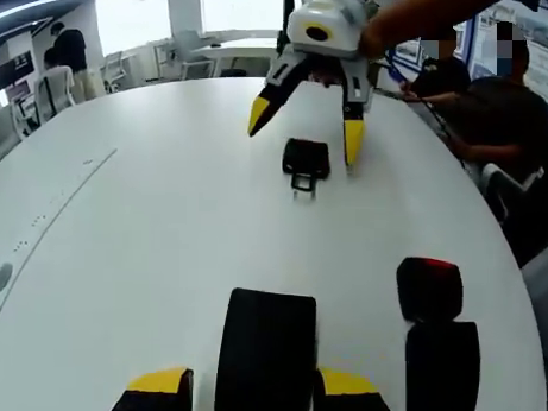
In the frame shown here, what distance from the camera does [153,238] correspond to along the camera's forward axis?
0.199m

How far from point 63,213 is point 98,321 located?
17.0 cm

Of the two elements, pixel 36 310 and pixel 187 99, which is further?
pixel 187 99

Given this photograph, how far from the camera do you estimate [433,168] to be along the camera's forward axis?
0.331 m

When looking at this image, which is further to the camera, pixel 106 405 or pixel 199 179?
pixel 199 179

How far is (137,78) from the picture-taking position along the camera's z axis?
3.651m

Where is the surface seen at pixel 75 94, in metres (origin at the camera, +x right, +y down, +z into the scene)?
(-2.225, -1.461, 2.080)

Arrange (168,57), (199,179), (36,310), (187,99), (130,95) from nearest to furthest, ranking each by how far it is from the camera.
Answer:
(36,310) → (199,179) → (187,99) → (130,95) → (168,57)

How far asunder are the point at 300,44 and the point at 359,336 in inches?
11.26

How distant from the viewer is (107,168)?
0.292 meters

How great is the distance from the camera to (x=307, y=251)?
0.644ft

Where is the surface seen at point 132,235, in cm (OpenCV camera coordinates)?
(-12.7, 2.3, 20.0)

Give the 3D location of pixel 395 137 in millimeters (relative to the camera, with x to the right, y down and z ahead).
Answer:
(211, -126, 396)

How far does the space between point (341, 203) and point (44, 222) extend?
343 millimetres

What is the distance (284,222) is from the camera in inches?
8.61

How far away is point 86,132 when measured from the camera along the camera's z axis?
41.7 cm

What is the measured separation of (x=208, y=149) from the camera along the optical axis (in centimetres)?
31.6

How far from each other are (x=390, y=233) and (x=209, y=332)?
6.97 inches

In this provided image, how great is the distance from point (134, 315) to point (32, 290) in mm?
128

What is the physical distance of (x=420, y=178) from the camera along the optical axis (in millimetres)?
298

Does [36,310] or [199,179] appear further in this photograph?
[199,179]

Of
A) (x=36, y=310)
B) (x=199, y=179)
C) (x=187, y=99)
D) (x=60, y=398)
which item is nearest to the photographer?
(x=60, y=398)

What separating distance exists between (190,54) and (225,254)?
2.253 metres
